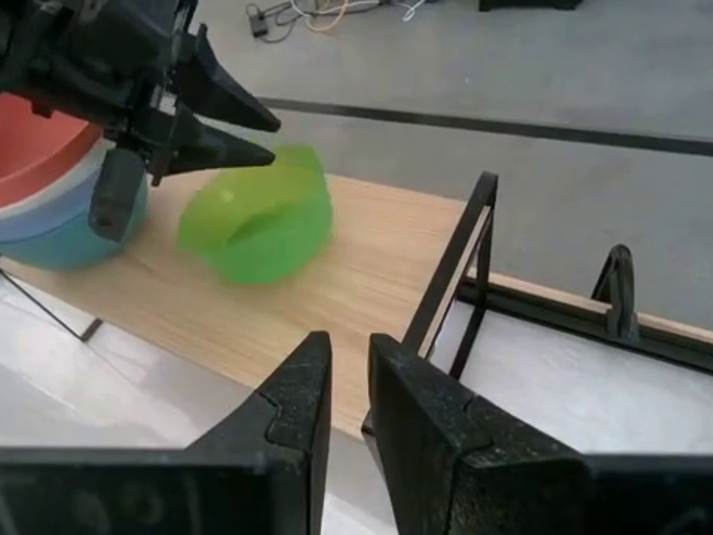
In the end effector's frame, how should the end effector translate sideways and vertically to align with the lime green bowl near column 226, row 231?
Left: 7.0 cm and down: 4.4 cm.

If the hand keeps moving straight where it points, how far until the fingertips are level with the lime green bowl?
25.6 cm.

